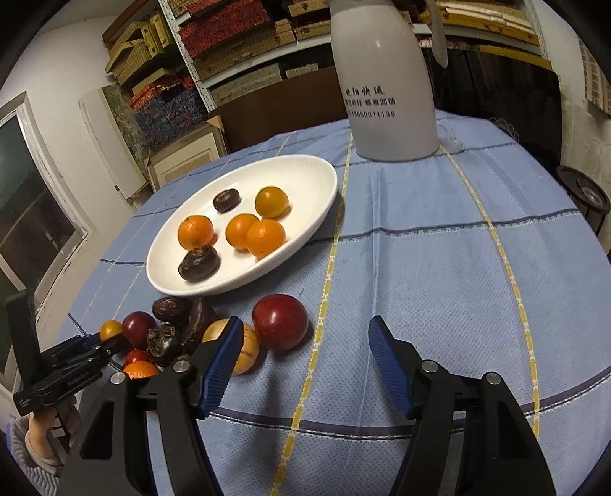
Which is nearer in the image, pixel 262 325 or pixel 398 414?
pixel 398 414

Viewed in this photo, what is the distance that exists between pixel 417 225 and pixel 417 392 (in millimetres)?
169

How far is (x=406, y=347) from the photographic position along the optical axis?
8.9 cm

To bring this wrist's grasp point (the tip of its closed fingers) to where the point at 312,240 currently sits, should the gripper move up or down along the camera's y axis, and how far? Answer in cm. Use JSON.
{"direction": "up", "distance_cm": 5.5}

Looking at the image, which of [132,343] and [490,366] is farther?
[132,343]

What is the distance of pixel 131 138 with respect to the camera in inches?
42.60

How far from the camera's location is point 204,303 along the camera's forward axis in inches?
6.62

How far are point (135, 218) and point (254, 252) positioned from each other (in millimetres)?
543

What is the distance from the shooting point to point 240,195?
339 millimetres

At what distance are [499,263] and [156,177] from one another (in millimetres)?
1661

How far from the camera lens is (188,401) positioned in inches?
2.40

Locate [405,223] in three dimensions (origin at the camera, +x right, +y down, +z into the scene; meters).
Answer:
(0.093, -0.035, 0.208)

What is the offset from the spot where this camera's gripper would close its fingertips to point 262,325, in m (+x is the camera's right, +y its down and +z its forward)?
(-0.029, 0.004, 0.011)

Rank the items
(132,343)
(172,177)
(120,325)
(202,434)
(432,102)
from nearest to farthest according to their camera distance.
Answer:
(202,434) → (132,343) → (120,325) → (432,102) → (172,177)

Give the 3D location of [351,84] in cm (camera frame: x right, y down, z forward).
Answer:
(5.8, -23.5, 24.5)

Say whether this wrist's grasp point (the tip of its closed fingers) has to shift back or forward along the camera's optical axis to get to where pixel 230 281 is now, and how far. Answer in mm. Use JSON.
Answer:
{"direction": "forward", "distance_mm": 43}

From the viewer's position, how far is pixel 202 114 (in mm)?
1069

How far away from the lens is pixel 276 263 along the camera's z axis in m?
0.189

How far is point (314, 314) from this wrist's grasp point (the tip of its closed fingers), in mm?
44

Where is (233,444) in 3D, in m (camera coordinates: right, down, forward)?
(-0.049, 0.123, 0.115)

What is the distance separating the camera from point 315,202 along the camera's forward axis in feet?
0.847

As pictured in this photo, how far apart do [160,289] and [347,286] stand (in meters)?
0.173

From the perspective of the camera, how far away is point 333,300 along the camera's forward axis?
0.177 meters

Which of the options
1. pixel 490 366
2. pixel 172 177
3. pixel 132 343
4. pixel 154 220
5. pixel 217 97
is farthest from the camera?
pixel 172 177

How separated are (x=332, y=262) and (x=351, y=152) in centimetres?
24.2

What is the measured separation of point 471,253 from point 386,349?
128mm

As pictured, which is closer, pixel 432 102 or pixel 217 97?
pixel 432 102
